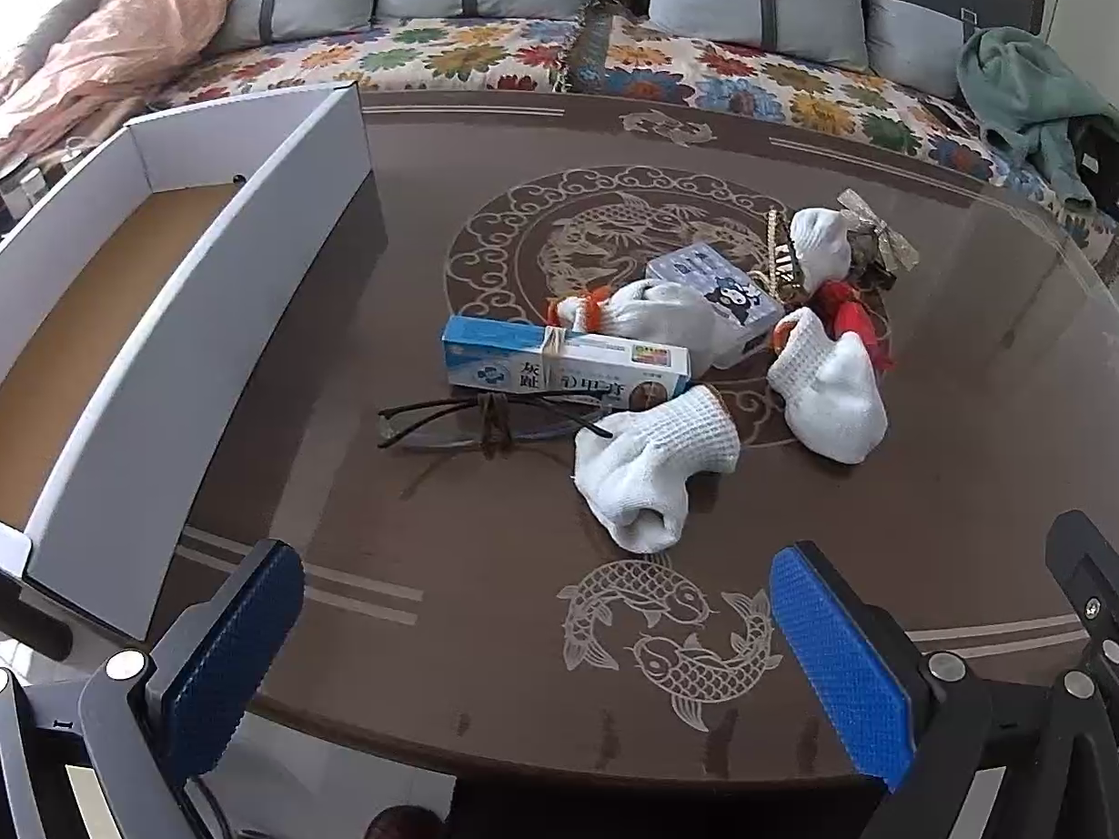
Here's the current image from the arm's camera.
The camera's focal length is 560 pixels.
Side to side, the width of the blue-and-white toothpaste box at pixel (488, 355) is about 3.3 cm.
Seen from the camera, the blue-and-white toothpaste box at pixel (488, 355) lies at a depth of 32.1 cm.
The length of the blue-and-white toothpaste box at pixel (488, 355) is about 14.2 cm.
Relative to the camera, the large white-walled box at pixel (57, 416) sits at a depth of 33.3 cm.
